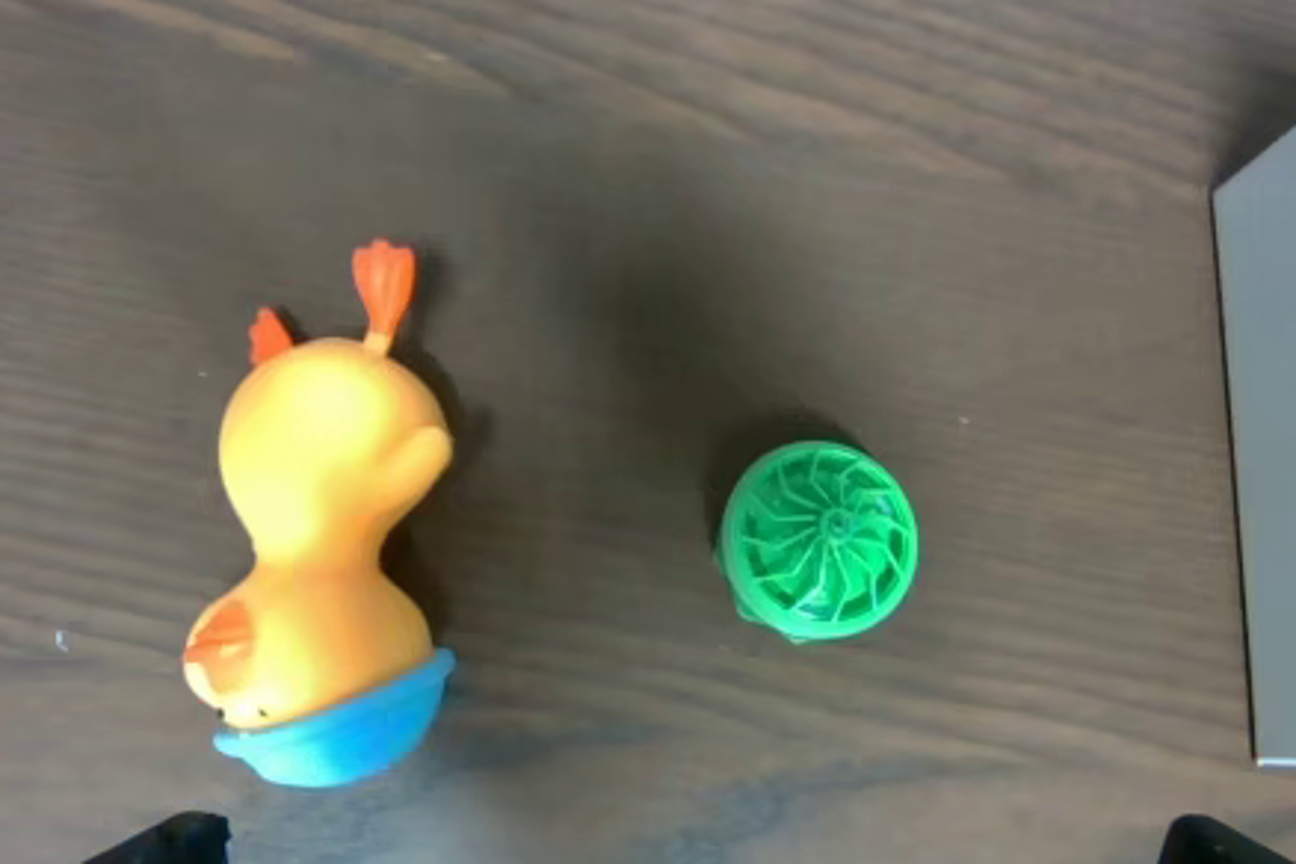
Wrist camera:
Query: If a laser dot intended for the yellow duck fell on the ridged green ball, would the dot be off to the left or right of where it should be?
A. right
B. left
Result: A. right
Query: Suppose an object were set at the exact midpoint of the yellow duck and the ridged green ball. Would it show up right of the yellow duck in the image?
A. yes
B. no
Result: A. yes
